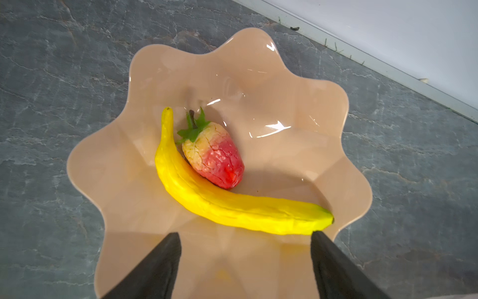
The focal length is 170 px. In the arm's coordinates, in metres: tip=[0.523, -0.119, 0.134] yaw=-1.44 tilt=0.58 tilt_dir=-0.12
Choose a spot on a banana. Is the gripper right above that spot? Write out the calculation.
Banana: pixel (232, 206)
Going straight down, the gripper lands at: (227, 208)
Error right in the picture ≈ 0.006 m
Error up in the picture ≈ 0.001 m
Picture right, in the arm's axes = (cos(yaw), sin(yaw)) = (cos(-1.44), sin(-1.44)) = (0.130, -0.991)
Picture up, in the arm's axes = (-sin(yaw), cos(yaw)) = (0.991, 0.130)
Move = error right × picture right + error up × picture up = 0.006 × (0.130, -0.991) + 0.001 × (0.991, 0.130) = (0.002, -0.006) m
New position = tip + move = (0.523, -0.119) + (0.002, -0.006) = (0.525, -0.125) m
Distance to move = √(0.002² + (-0.006)²) = 0.006 m
Lined up (within 0.02 m)? 0.006 < 0.02, so yes
